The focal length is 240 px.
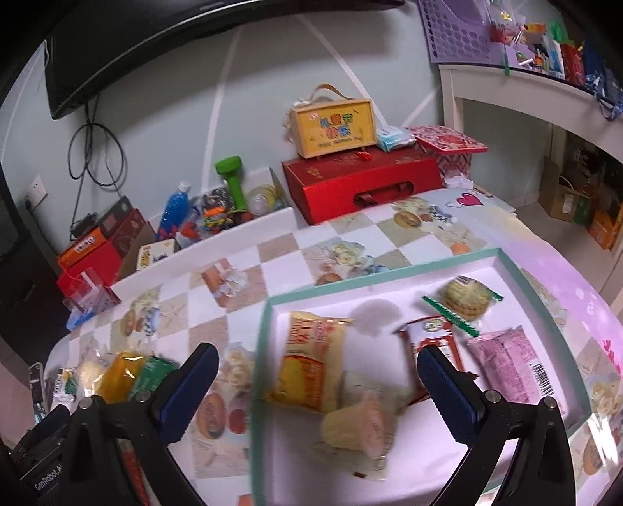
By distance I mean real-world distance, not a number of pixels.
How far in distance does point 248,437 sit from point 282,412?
0.141ft

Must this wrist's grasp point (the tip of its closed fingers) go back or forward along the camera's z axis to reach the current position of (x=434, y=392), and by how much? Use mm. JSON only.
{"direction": "back", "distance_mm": 44}

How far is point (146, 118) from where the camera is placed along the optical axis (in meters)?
0.418

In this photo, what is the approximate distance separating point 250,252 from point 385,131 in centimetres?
48.8

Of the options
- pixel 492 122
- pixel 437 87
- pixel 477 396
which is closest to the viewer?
pixel 477 396

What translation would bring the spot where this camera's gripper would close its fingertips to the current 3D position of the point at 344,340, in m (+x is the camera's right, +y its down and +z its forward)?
(0.028, 0.030, 0.106)

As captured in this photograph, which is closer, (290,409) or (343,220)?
(290,409)

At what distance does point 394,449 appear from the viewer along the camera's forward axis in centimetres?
14.7

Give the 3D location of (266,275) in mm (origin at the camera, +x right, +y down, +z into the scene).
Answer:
(-69, 2, 329)

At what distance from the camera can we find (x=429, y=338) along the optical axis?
185 mm

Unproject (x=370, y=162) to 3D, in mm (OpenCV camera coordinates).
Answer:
(122, -251, 488)

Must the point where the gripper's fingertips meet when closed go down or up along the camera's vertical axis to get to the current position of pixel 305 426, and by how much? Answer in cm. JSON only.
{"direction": "down", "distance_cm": 9.6}

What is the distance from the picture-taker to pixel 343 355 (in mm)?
224

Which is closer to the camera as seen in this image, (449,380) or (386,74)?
(449,380)

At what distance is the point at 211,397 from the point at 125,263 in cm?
43.3

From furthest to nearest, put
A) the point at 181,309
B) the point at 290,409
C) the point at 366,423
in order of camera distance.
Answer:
the point at 181,309 > the point at 290,409 > the point at 366,423

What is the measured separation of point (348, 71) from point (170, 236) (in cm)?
66.8

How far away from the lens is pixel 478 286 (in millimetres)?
210

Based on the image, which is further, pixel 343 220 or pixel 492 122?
pixel 492 122

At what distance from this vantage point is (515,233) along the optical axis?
11.06 inches

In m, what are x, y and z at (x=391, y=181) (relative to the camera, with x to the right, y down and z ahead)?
(0.162, -0.199, 0.469)

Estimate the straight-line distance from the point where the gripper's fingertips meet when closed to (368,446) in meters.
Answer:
0.083

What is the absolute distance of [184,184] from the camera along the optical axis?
0.511 meters

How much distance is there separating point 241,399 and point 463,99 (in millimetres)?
875

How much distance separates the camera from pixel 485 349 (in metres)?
0.163

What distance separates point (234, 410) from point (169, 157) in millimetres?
643

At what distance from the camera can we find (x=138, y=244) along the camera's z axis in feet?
1.678
